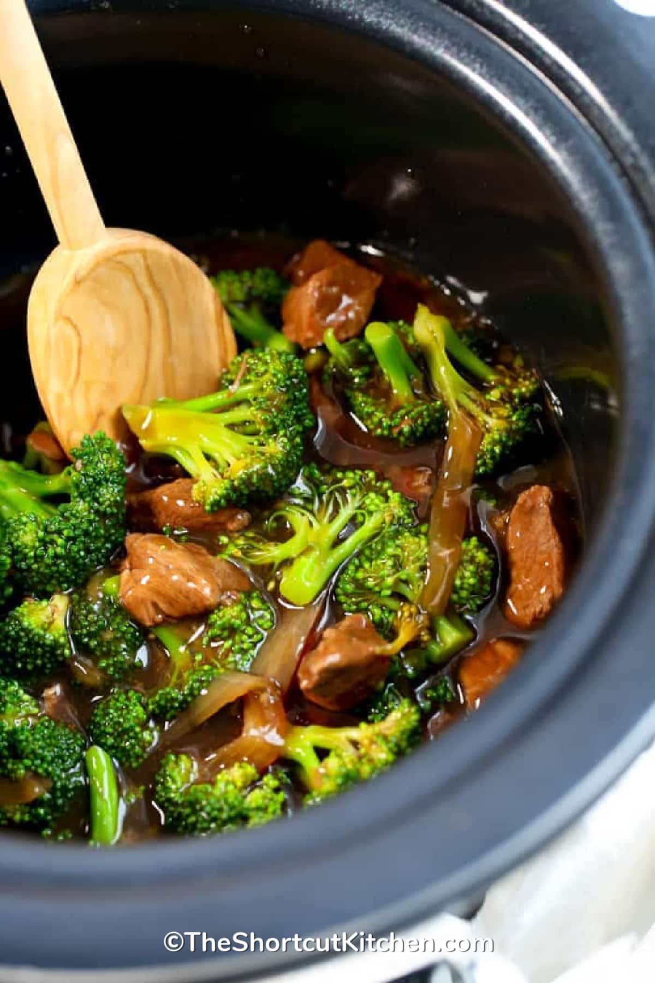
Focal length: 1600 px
- So how far away from us is the sliced onion at x=449, y=511 in this picture? Tell me briefly.
- Maybe 20.0 inches.
- From where the camera stands, is the broccoli floret at x=234, y=431 or point x=442, y=845 closer? Tell me briefly.
- That would be point x=442, y=845.
- How far does the camera sit from the broccoli stem at x=190, y=434? Tell me briefly.
- About 20.6 inches.
